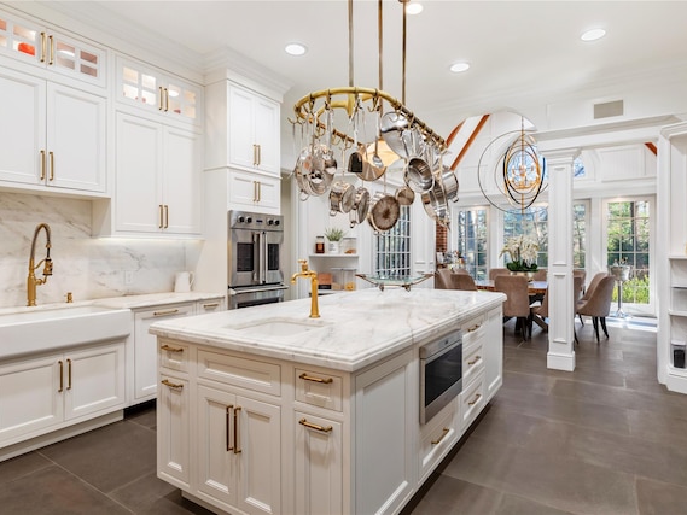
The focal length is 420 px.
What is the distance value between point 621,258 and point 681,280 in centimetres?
404

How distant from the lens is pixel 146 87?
3.43 meters

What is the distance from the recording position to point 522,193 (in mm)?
6098

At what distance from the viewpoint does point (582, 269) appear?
24.5ft

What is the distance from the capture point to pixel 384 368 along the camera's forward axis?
168 cm

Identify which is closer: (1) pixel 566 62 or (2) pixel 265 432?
(2) pixel 265 432

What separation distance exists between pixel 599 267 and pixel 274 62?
6602mm

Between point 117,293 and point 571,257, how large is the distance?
4.32 m

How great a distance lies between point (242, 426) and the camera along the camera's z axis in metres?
1.73

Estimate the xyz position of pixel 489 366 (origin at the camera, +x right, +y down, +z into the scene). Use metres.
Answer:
(1.08, 0.81, 3.09)

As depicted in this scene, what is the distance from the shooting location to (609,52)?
3.50 m

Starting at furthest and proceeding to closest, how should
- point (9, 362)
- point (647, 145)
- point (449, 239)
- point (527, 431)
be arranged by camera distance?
point (449, 239), point (647, 145), point (527, 431), point (9, 362)

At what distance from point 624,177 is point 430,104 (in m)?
4.45

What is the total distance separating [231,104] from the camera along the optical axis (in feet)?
12.2

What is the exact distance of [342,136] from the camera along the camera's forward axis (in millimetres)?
2441

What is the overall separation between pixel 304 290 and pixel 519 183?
11.2 feet

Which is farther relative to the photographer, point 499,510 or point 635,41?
point 635,41

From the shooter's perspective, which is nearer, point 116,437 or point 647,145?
point 116,437

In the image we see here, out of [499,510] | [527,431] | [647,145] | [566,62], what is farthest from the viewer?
[647,145]

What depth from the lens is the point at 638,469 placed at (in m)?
2.36

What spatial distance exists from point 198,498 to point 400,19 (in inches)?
129

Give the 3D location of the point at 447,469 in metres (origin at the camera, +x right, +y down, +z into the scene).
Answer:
(0.58, 1.20, 2.34)

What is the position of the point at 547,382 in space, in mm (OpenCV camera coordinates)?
(1910, 1177, 3898)
